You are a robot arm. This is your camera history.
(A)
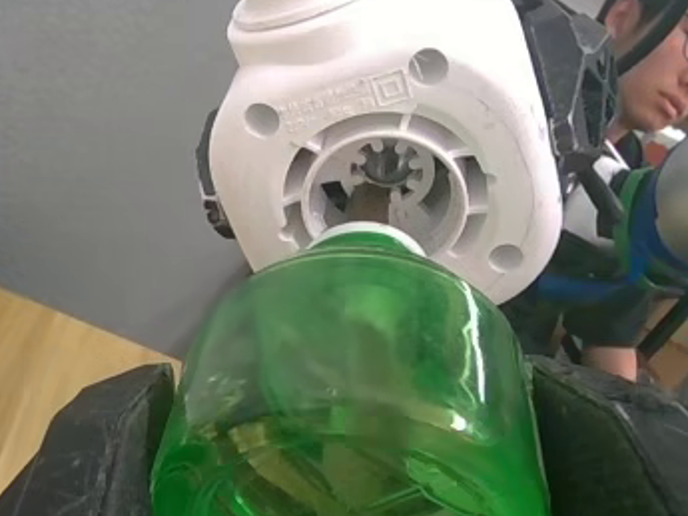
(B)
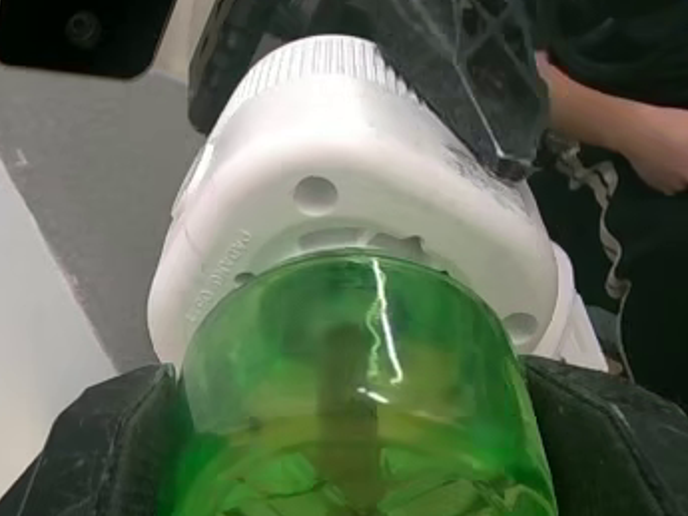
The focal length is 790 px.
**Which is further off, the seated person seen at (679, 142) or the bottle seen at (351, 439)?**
The seated person.

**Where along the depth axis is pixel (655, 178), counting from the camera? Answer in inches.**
36.6 inches.

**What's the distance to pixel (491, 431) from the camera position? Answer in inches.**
3.0 inches.

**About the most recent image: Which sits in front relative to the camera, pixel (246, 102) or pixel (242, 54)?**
Pixel (246, 102).

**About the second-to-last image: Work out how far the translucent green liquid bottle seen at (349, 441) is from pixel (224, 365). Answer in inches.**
0.7 inches.

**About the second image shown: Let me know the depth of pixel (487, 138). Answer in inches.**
4.5 inches.

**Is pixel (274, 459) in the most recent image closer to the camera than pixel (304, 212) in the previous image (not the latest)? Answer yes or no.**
Yes.

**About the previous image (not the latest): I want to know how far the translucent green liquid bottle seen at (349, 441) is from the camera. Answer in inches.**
3.0 inches.

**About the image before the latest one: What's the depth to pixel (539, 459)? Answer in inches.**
3.4 inches.

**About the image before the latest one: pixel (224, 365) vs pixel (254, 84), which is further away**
Pixel (254, 84).

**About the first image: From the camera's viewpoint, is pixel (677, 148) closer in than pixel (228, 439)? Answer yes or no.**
No.

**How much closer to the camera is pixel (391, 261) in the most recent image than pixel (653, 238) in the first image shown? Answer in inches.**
10.0 inches.

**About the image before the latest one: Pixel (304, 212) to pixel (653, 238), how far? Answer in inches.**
10.1 inches.

